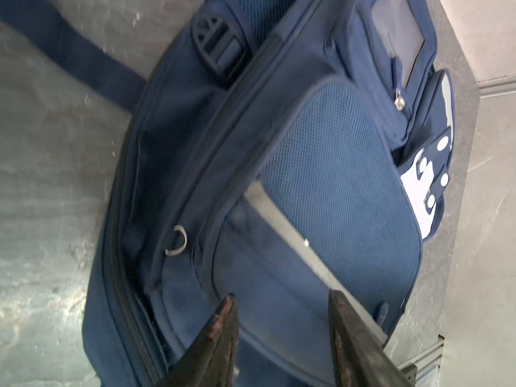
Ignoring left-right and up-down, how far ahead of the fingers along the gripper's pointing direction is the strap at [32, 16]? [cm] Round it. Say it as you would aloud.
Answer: nine centimetres
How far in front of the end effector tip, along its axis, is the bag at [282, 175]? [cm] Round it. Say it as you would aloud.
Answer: four centimetres
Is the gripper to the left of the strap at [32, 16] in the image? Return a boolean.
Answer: false
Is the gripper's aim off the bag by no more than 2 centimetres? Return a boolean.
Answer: false
